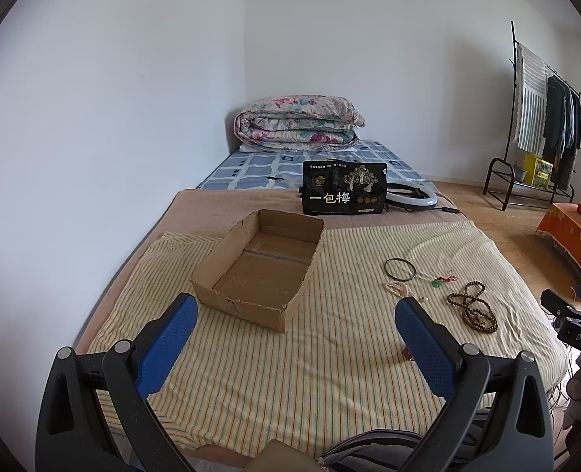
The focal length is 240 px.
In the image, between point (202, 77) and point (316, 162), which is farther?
point (202, 77)

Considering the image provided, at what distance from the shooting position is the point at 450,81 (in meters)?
1.34

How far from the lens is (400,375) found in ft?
0.89

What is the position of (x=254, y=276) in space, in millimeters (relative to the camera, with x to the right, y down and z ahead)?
(-69, 77, 446)

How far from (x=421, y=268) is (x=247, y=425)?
43.5cm

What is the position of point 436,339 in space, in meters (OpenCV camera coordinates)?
(0.054, 0.039, 0.071)

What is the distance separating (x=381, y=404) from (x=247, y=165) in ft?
3.61

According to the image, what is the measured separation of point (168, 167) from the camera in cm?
68.2

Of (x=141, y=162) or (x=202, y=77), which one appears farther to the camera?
(x=202, y=77)

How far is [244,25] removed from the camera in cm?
122.8

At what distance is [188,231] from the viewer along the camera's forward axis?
1.916 ft

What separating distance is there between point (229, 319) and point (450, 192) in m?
1.99

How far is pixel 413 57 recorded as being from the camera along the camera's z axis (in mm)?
1290

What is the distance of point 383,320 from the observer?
0.36m

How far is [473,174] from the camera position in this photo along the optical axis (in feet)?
5.83

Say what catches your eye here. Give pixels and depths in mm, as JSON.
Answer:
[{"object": "yellow striped bedspread", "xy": [293, 372], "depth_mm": 293}]

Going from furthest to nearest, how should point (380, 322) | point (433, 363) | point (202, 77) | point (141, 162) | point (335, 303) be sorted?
point (202, 77), point (141, 162), point (335, 303), point (380, 322), point (433, 363)

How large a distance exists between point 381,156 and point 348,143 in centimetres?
21.7
